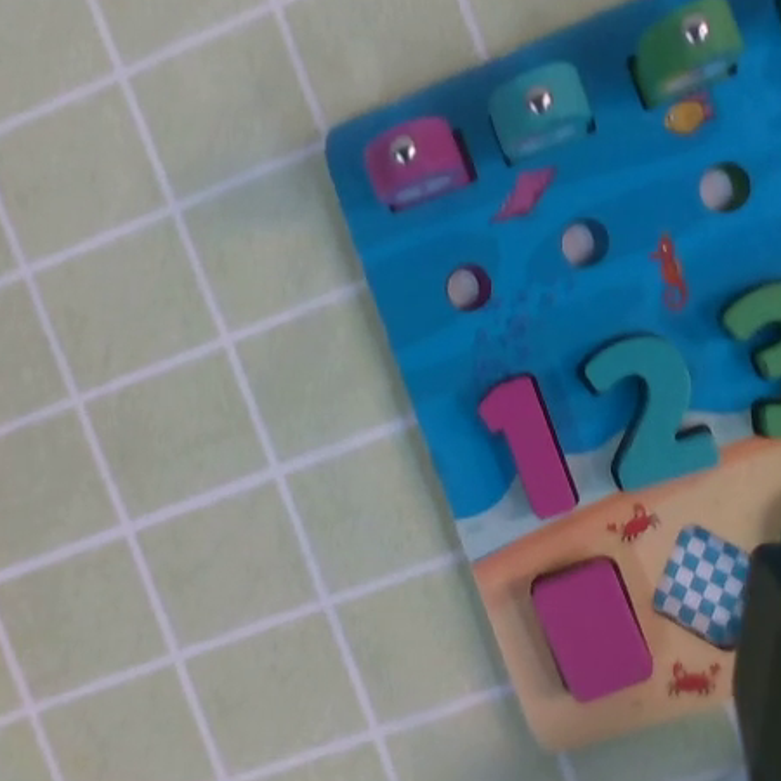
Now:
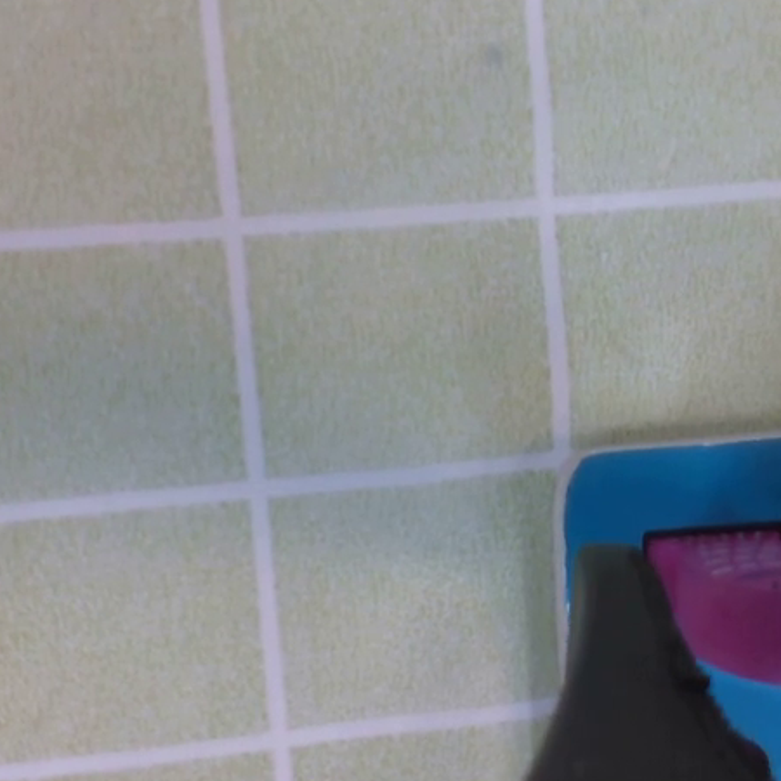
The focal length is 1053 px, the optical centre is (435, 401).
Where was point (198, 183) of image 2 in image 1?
[103, 60]
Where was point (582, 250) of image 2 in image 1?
[309, 24]
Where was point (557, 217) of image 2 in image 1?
[290, 11]
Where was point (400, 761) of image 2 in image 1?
[297, 339]
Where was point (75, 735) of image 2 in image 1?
[128, 367]
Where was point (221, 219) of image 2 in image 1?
[119, 75]
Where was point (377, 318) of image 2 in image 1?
[212, 100]
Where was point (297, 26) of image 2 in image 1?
out of view
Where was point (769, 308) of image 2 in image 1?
[423, 19]
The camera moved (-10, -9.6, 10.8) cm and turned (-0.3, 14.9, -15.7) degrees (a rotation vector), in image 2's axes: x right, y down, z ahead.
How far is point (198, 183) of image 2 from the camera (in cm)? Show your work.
Same point in image 1: (103, 60)
Lens distortion: small
Corrected for the turn = (103, 60) rotated by (0.3, -14.9, 15.7) degrees = (-105, -112)
Parallax in x = -105 - 198 = -303 px
Pixels from centre = -105 - 435 = -540 px
Depth = (focal length * move right - pixels from centre * move ahead) / parallax = (1053 * (-10) - (-540) * 10.8) / (-303) = (-10530 - (-5832)) / (-303) = -4698 / (-303) = 15.5 cm
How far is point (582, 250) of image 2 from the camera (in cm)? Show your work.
Same point in image 1: (309, 24)
Lens distortion: small
Corrected for the turn = (309, 24) rotated by (0.3, -14.9, 15.7) degrees = (137, -63)
Parallax in x = 137 - 582 = -445 px
Pixels from centre = 137 - 435 = -298 px
Depth = (focal length * move right - pixels from centre * move ahead) / parallax = (1053 * (-10) - (-298) * 10.8) / (-445) = (-10530 - (-3218.4)) / (-445) = -7311.6 / (-445) = 16.4 cm
